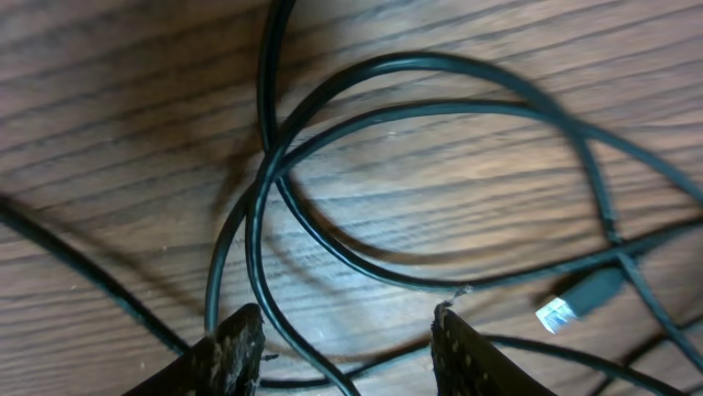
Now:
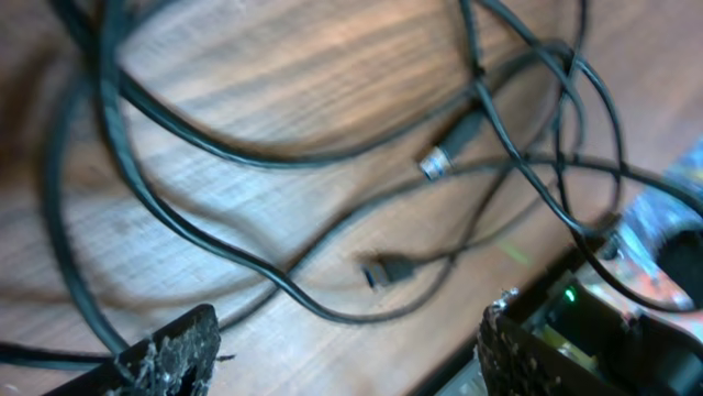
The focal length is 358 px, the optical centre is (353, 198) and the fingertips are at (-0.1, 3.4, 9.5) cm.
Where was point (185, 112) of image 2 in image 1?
[319, 208]
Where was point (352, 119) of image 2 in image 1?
[472, 245]
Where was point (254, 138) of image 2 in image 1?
[371, 240]
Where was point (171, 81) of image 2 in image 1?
[326, 182]
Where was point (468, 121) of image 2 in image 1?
[603, 276]
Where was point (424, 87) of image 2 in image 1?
[556, 232]
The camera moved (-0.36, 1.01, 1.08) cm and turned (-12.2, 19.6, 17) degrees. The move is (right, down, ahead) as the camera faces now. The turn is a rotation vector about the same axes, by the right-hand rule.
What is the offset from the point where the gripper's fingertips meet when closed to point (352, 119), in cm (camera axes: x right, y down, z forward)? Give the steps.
Same point in image 1: (472, 245)
Lens distortion: small
With the camera's turn undone = (472, 245) rotated by (12.2, -19.6, -17) degrees = (344, 151)
Shift in y = 151 - 119 = 32 px
Pixels from centre = 151 - 198 = -47 px
Depth = (focal length * move down - pixels from centre * move ahead) / shift = (358 * 1.01 - (-47) * 1.08) / 32 = (361.58 - (-50.76)) / 32 = 412.34 / 32 = 12.9 cm
Right of the camera = (x - centre x) * depth / focal length = (352 - 353) * 12.9 / 358 = 0.0 cm
Down from the camera = (y - centre y) * depth / focal length = (119 - 198) * 12.9 / 358 = -2.8 cm
From the fingertips = (right, down, depth) - fingertips = (0.0, -2.8, 12.9) - (-0.1, 3.4, 9.5) = (0.1, -6.2, 3.4) cm
Between the fingers? no
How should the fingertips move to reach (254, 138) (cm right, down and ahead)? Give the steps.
Same point in image 1: (371, 240)
Lens distortion: small
With the camera's turn undone = (371, 240) rotated by (12.2, -19.6, -17) degrees = (247, 175)
Shift in y = 175 - 138 = 37 px
Pixels from centre = 175 - 198 = -23 px
Depth = (focal length * move down - pixels from centre * move ahead) / shift = (358 * 1.01 - (-23) * 1.08) / 37 = (361.58 - (-24.84)) / 37 = 386.42 / 37 = 10.4 cm
Right of the camera = (x - centre x) * depth / focal length = (254 - 353) * 10.4 / 358 = -2.9 cm
Down from the camera = (y - centre y) * depth / focal length = (138 - 198) * 10.4 / 358 = -1.7 cm
From the fingertips = (right, down, depth) - fingertips = (-2.9, -1.7, 10.4) - (-0.1, 3.4, 9.5) = (-2.8, -5.1, 0.9) cm
Between the fingers? no
